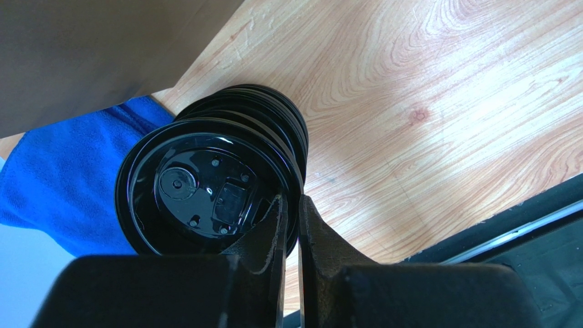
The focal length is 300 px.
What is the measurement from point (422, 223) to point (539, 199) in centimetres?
9.8

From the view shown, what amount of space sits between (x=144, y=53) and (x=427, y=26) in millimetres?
190

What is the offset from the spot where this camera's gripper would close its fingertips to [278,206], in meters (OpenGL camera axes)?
(-0.007, 0.002, 0.024)

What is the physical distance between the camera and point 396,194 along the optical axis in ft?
0.861

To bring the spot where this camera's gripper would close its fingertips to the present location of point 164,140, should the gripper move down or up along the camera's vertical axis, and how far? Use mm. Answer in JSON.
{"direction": "up", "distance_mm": 31}

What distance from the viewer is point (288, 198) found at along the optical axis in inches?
5.82

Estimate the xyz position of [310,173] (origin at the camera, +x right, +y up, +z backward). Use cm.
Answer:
(1.3, -0.6, -26.4)

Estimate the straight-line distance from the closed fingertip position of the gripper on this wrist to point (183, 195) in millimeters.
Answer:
58

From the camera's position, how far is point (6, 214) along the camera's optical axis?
10.54 inches

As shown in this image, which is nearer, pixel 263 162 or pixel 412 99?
pixel 263 162

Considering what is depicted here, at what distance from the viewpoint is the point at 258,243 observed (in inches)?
3.43

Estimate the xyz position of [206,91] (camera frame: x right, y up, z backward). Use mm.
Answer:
(-75, 63, -247)

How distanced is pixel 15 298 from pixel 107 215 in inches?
7.30

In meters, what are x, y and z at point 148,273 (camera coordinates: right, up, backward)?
(-0.016, -0.012, -0.032)

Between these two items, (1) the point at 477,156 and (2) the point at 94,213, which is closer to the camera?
(1) the point at 477,156

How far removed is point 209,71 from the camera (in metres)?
0.241

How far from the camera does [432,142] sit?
0.795ft

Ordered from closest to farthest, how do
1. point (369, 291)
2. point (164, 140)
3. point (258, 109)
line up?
point (369, 291)
point (164, 140)
point (258, 109)

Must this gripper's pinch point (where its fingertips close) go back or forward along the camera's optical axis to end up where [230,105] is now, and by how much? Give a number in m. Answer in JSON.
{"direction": "forward", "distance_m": 0.019}

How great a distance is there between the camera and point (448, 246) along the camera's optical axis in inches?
10.89

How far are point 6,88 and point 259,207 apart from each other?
0.107m

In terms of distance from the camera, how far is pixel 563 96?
219mm

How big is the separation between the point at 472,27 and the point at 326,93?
0.113m

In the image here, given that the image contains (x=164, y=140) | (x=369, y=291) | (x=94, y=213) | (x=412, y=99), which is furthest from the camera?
(x=94, y=213)

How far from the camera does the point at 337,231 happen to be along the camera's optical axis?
28.2 centimetres

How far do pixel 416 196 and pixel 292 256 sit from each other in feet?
0.632

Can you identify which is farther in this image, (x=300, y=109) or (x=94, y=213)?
(x=94, y=213)
